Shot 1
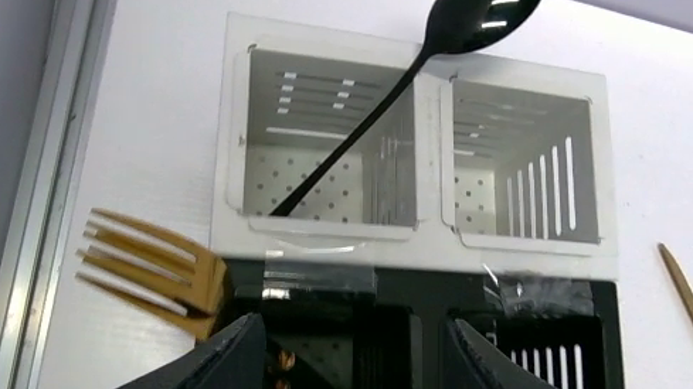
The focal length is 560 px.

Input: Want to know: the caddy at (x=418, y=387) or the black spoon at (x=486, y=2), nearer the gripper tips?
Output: the caddy
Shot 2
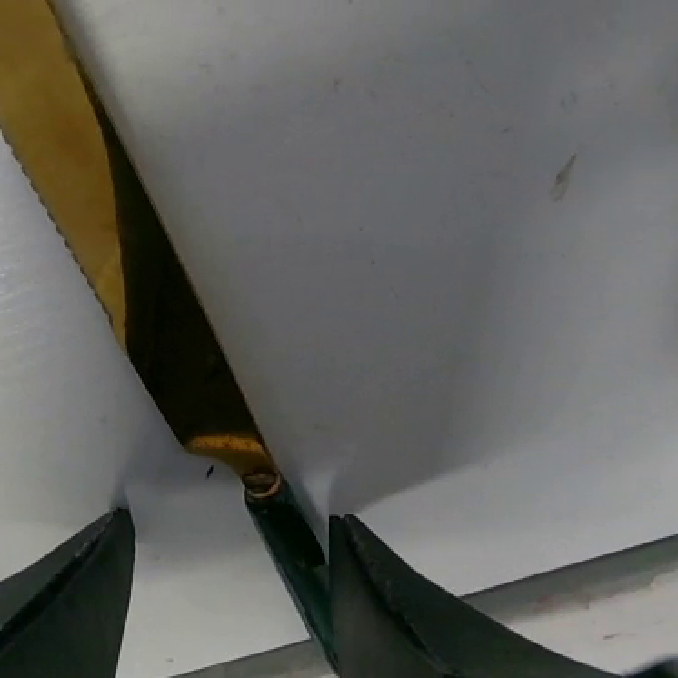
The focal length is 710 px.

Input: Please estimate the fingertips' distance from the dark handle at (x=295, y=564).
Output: 0.019 m
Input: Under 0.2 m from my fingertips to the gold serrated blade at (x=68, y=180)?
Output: yes
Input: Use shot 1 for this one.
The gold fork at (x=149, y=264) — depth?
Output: 0.190 m
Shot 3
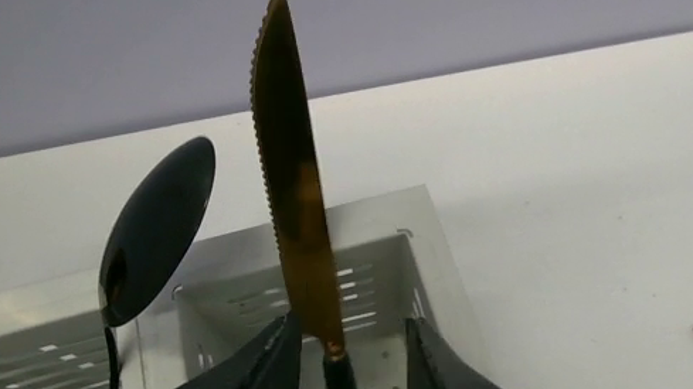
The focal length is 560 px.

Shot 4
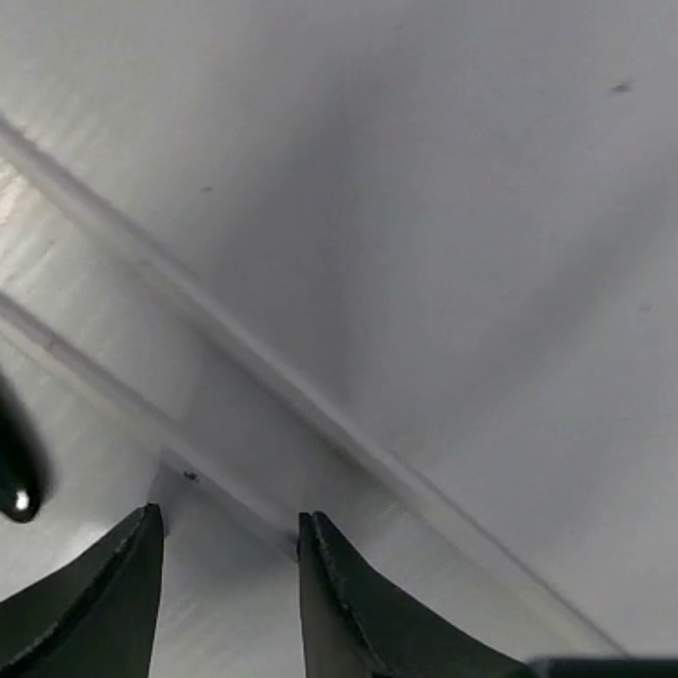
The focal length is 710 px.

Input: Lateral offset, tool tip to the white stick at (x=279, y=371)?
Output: 0.010 m right
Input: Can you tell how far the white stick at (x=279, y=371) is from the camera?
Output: 0.138 m
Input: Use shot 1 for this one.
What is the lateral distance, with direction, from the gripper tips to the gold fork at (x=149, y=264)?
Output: 0.071 m left
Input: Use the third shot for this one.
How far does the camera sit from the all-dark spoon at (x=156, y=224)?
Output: 0.129 m
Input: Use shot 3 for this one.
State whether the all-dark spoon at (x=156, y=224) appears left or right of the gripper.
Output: left
